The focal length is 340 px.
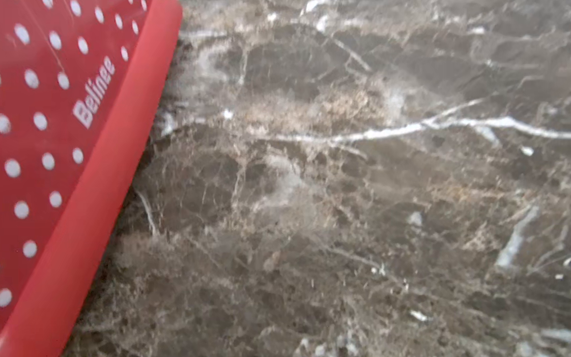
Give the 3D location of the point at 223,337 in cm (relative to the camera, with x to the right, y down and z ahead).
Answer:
(-3.2, 7.5, 16.5)

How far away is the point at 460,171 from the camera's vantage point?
0.212 m

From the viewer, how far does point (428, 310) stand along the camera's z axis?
0.170 metres

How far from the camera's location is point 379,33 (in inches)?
11.01

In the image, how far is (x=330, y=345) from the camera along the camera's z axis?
0.533 feet

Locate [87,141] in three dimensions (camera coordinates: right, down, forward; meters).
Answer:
(-0.103, -0.018, 0.171)

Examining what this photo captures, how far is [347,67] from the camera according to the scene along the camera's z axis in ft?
0.858

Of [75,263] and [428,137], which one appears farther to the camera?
[428,137]

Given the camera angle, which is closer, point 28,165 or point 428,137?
point 28,165

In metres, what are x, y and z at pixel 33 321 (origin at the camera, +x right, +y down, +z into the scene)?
(-0.109, 0.058, 0.136)

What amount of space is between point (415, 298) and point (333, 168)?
8.3cm

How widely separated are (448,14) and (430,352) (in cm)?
24.1

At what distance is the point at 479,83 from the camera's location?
0.248m

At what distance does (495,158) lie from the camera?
216mm

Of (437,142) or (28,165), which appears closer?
(28,165)

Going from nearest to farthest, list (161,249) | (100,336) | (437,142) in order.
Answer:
1. (100,336)
2. (161,249)
3. (437,142)

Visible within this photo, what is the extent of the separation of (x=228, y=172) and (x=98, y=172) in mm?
75

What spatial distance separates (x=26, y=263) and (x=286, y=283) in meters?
0.121

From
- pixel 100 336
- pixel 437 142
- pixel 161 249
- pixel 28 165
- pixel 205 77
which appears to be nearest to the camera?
pixel 28 165

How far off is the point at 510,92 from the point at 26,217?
288 mm

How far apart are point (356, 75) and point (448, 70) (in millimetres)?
63

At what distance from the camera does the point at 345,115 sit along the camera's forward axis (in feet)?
0.779

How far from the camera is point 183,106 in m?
0.248
